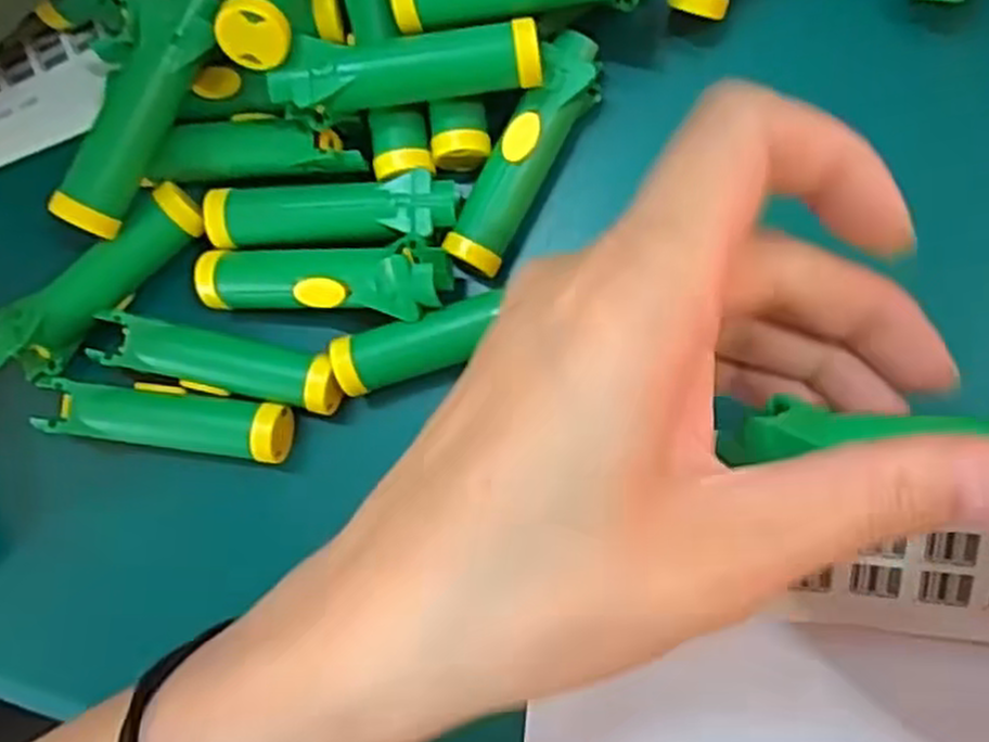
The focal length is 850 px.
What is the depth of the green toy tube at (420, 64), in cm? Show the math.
Endpoints: (264, 84), (542, 58)
Real size ≈ 8.5 cm
Size in the image = √((542 − 264)² + (84 − 58)²) = 279 px
Distance from the camera = focal length × real size ÷ size in the image = 850 × 8.5 ÷ 279 = 25.9 cm
